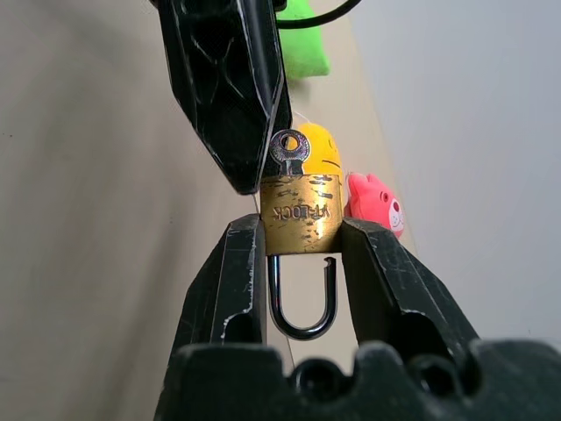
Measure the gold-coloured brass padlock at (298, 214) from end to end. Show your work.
Actual size ~ 2.5 cm
Edges: (261, 216), (342, 212)
Size in the image = sqrt((342 - 261)**2 + (216 - 212)**2) = 81 px
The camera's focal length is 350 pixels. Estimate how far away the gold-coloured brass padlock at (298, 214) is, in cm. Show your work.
Distance = focal length * actual size / size in the image = 350 * 2.5 / 81 = 10.8 cm
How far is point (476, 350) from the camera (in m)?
0.058
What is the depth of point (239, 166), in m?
0.085
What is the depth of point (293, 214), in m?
0.101
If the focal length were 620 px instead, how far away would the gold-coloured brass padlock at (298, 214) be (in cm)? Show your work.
Distance = focal length * actual size / size in the image = 620 * 2.5 / 81 = 19.1 cm
